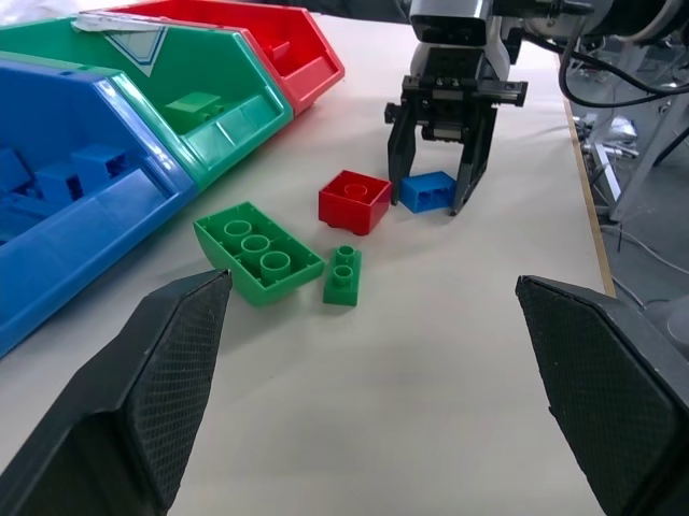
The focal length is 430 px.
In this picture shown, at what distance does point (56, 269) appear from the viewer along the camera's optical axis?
0.155m

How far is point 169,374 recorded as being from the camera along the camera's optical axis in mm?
67

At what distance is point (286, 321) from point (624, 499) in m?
0.140

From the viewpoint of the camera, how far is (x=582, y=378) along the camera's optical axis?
0.076 m

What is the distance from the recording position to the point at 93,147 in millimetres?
200

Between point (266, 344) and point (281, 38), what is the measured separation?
32.6 centimetres

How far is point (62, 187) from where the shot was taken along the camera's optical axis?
208mm

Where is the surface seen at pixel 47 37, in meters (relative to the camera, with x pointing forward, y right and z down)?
(0.301, -0.212, -0.160)

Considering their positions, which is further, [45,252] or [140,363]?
[45,252]

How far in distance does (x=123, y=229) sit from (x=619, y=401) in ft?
0.587

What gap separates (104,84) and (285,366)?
0.152 metres

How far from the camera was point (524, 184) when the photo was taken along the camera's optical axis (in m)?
0.293

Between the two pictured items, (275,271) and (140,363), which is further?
(275,271)

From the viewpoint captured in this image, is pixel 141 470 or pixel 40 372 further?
pixel 40 372

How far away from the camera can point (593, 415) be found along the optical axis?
0.072 m

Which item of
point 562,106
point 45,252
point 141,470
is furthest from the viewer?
point 562,106

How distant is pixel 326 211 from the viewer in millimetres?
238

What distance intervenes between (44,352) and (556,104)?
0.463m

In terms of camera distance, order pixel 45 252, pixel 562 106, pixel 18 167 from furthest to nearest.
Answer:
pixel 562 106
pixel 18 167
pixel 45 252

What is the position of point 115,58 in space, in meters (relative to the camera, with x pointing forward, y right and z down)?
(0.317, -0.172, -0.152)

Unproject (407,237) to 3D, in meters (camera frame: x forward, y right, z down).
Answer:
(0.240, 0.036, -0.013)

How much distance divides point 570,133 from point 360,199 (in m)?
0.242

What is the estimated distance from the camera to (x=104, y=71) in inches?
7.85
